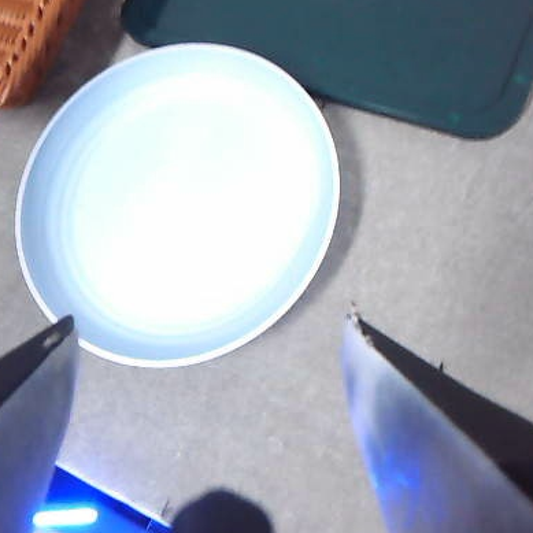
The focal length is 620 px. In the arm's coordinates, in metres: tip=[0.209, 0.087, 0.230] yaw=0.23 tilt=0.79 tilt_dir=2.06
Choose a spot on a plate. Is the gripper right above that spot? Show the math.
Plate: pixel (180, 193)
Going straight down, the gripper lands at: (315, 427)
Error right in the image ≈ -0.076 m
Error up in the image ≈ 0.138 m
Image right, in the arm's axes = (cos(yaw), sin(yaw)) = (cos(0.23), sin(0.23)) = (0.974, 0.228)
Image up, in the arm's axes = (-sin(yaw), cos(yaw)) = (-0.228, 0.974)
Move = error right × image right + error up × image up = -0.076 × (0.974, 0.228) + 0.138 × (-0.228, 0.974) = (-0.105, 0.117) m
Goal = tip + move = (0.209, 0.087) + (-0.105, 0.117) = (0.104, 0.204) m
Length of the move = √((-0.105)² + 0.117²) = 0.157 m
Lined up (within 0.02 m)? 0.157 ≥ 0.02, so no
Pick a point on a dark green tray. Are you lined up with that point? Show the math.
Dark green tray: pixel (411, 3)
Going straight down, the gripper lands at: (315, 427)
Error right in the image ≈ 0.073 m
Error up in the image ≈ 0.243 m
Image right, in the arm's axes = (cos(yaw), sin(yaw)) = (cos(0.23), sin(0.23)) = (0.974, 0.228)
Image up, in the arm's axes = (-sin(yaw), cos(yaw)) = (-0.228, 0.974)
Move = error right × image right + error up × image up = 0.073 × (0.974, 0.228) + 0.243 × (-0.228, 0.974) = (0.016, 0.253) m
Goal = tip + move = (0.209, 0.087) + (0.016, 0.253) = (0.225, 0.340) m
Length of the move = √(0.016² + 0.253²) = 0.254 m
Lined up (within 0.02 m)? 0.254 ≥ 0.02, so no
